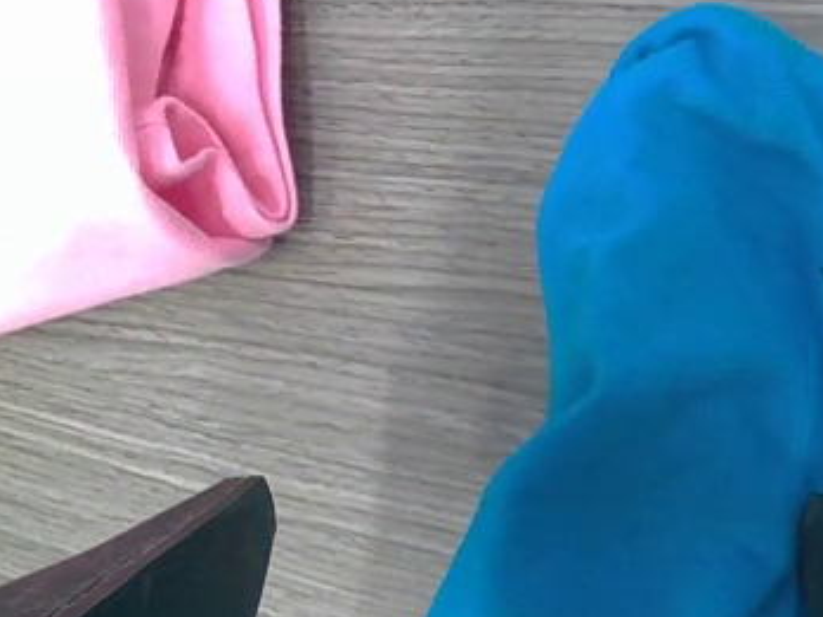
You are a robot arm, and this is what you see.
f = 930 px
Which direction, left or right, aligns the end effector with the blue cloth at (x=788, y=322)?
right
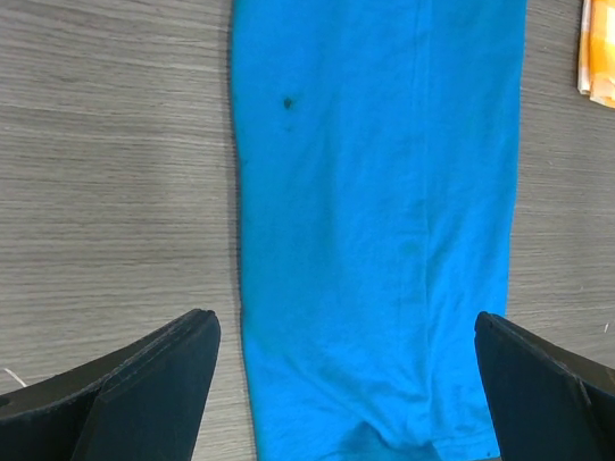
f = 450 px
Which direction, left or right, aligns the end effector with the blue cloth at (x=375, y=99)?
right
